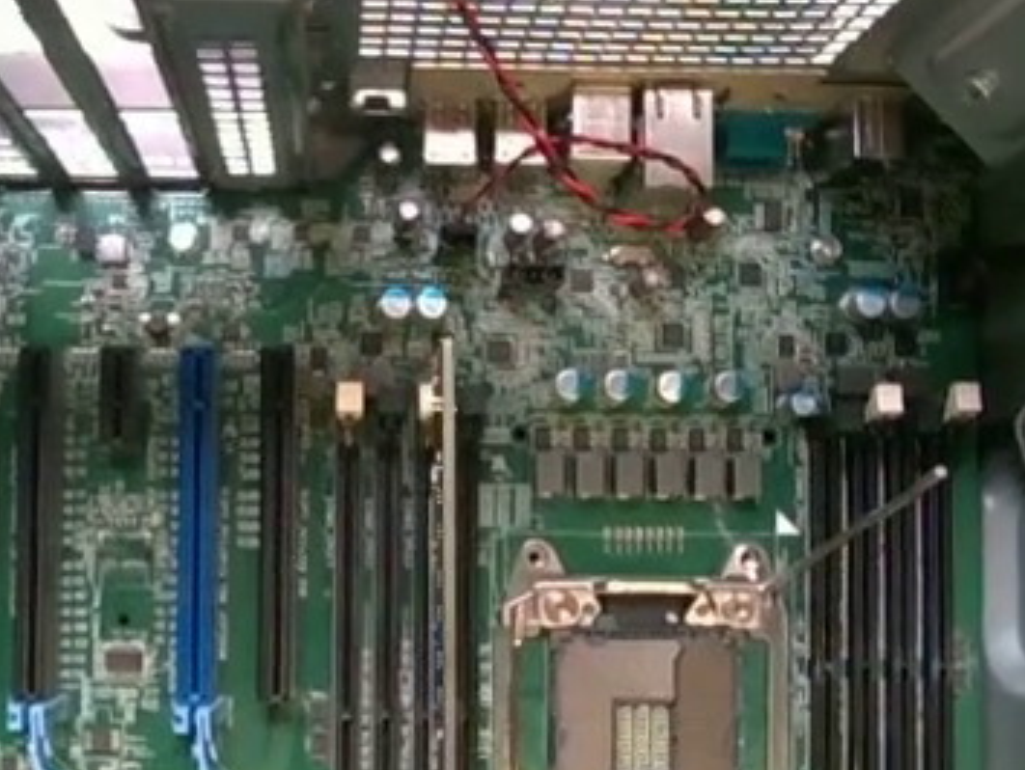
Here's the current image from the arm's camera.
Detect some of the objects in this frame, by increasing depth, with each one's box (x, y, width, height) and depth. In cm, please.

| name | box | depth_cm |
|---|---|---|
| black memory slot | [14, 347, 53, 351] | 28.9 |
| black expansion slot | [96, 344, 52, 119] | 29.0 |
| black memory slot | [258, 347, 43, 362] | 29.3 |

